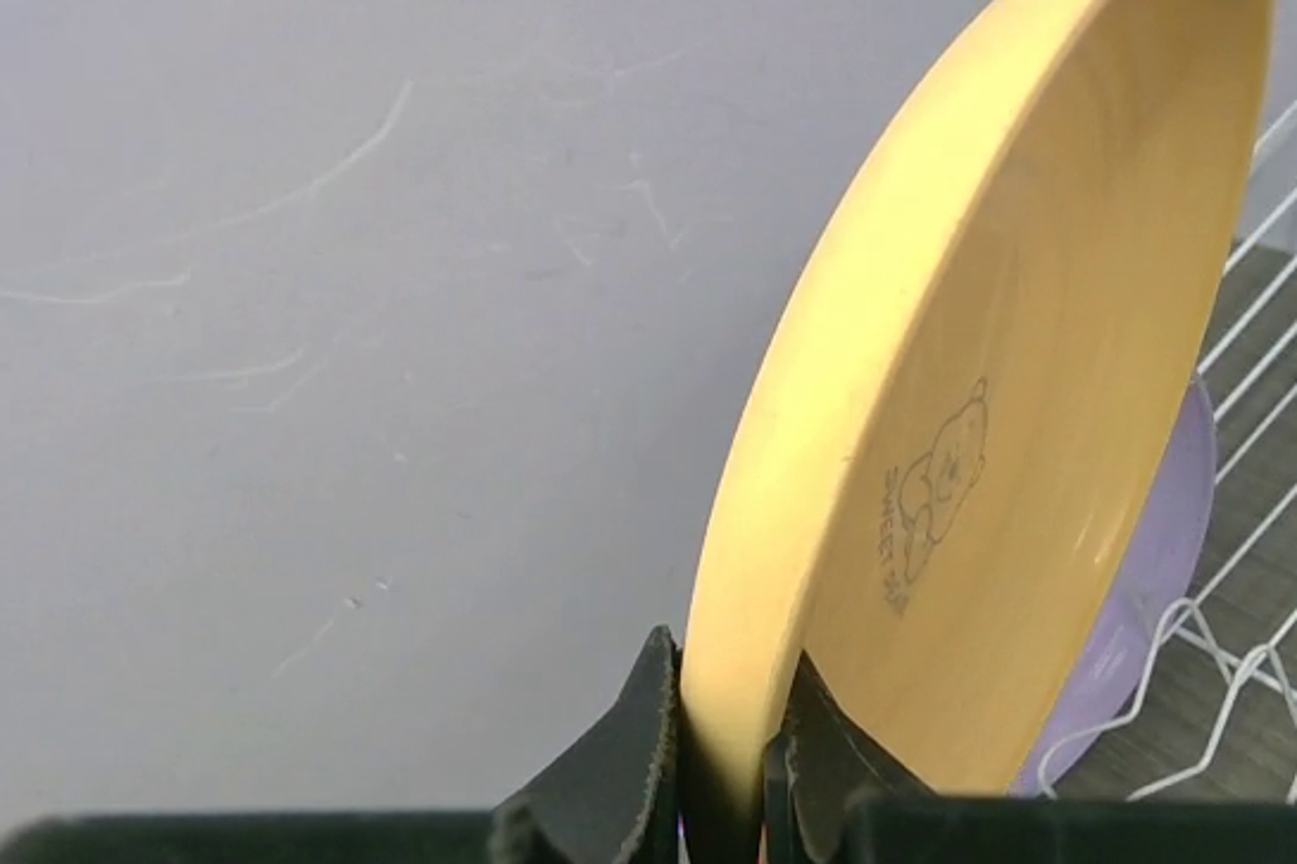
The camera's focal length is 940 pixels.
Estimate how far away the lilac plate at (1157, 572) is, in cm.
36.3
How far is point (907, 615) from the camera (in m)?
0.199
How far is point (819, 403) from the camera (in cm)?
9.9
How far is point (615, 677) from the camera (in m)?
0.481
